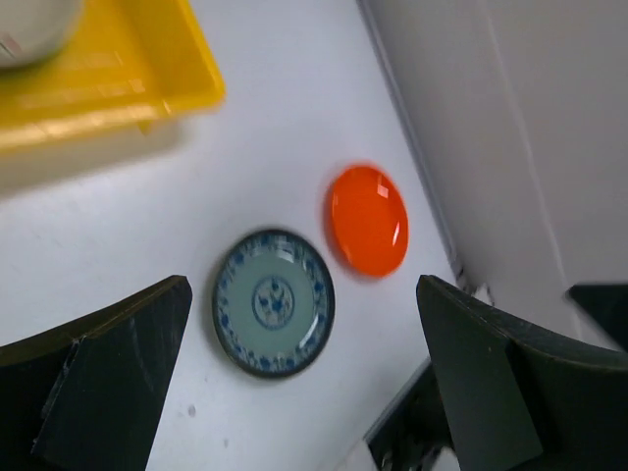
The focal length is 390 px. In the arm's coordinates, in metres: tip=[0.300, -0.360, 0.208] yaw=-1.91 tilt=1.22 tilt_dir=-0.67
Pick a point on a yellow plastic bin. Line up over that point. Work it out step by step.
Yellow plastic bin: pixel (135, 64)
Spot straight below the gripper: (136, 303)
Gap right in the image ≈ -0.019 m
Gap up in the image ≈ 0.207 m
Image right, in the arm's axes = (cos(yaw), sin(yaw)) = (cos(-1.91), sin(-1.91)) = (-0.333, -0.943)
Image up, in the arm's axes = (-sin(yaw), cos(yaw)) = (0.943, -0.333)
Move = gap right × image right + gap up × image up = -0.019 × (-0.333, -0.943) + 0.207 × (0.943, -0.333) = (0.202, -0.051) m
Goal = tip + move = (0.300, -0.360) + (0.202, -0.051) = (0.502, -0.411) m
Distance to move = √(0.202² + (-0.051)²) = 0.208 m
Lined up to begin with (within 0.02 m)? 0.208 ≥ 0.02, so no
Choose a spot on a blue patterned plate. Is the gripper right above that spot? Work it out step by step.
Blue patterned plate: pixel (273, 289)
Spot straight below the gripper: (136, 303)
Gap right in the image ≈ 0.132 m
Gap up in the image ≈ 0.017 m
Image right, in the arm's axes = (cos(yaw), sin(yaw)) = (cos(-1.91), sin(-1.91)) = (-0.333, -0.943)
Image up, in the arm's axes = (-sin(yaw), cos(yaw)) = (0.943, -0.333)
Move = gap right × image right + gap up × image up = 0.132 × (-0.333, -0.943) + 0.017 × (0.943, -0.333) = (-0.028, -0.130) m
Goal = tip + move = (0.300, -0.360) + (-0.028, -0.130) = (0.272, -0.490) m
Distance to move = √((-0.028)² + (-0.130)²) = 0.133 m
Lined up (within 0.02 m)? 0.133 ≥ 0.02, so no
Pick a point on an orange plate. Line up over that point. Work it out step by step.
Orange plate: pixel (369, 216)
Spot straight below the gripper: (136, 303)
Gap right in the image ≈ 0.282 m
Gap up in the image ≈ 0.120 m
Image right, in the arm's axes = (cos(yaw), sin(yaw)) = (cos(-1.91), sin(-1.91)) = (-0.333, -0.943)
Image up, in the arm's axes = (-sin(yaw), cos(yaw)) = (0.943, -0.333)
Move = gap right × image right + gap up × image up = 0.282 × (-0.333, -0.943) + 0.120 × (0.943, -0.333) = (0.019, -0.306) m
Goal = tip + move = (0.300, -0.360) + (0.019, -0.306) = (0.319, -0.666) m
Distance to move = √(0.019² + (-0.306)²) = 0.307 m
Lined up to begin with (within 0.02 m)? 0.307 ≥ 0.02, so no
